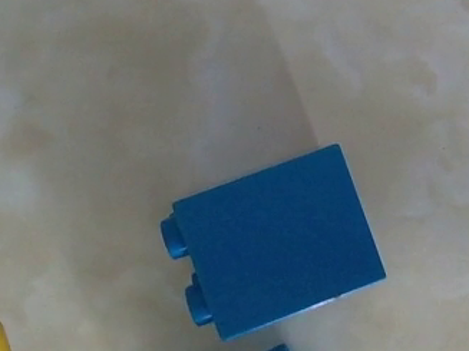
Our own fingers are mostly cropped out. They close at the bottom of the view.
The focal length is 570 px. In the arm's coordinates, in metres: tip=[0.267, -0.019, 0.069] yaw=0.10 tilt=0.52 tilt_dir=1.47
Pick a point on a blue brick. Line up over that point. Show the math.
Blue brick: pixel (274, 242)
Spot straight below the gripper: (275, 310)
Gap right in the image ≈ -0.001 m
Gap up in the image ≈ 0.014 m
Image right, in the arm's axes = (cos(yaw), sin(yaw)) = (cos(0.10), sin(0.10)) = (0.995, 0.100)
Image up, in the arm's axes = (-sin(yaw), cos(yaw)) = (-0.100, 0.995)
Move = gap right × image right + gap up × image up = -0.001 × (0.995, 0.100) + 0.014 × (-0.100, 0.995) = (-0.002, 0.014) m
Goal = tip + move = (0.267, -0.019) + (-0.002, 0.014) = (0.265, -0.005) m
Distance to move = √((-0.002)² + 0.014²) = 0.014 m
Already lined up (within 0.02 m)? 0.014 < 0.02, so yes
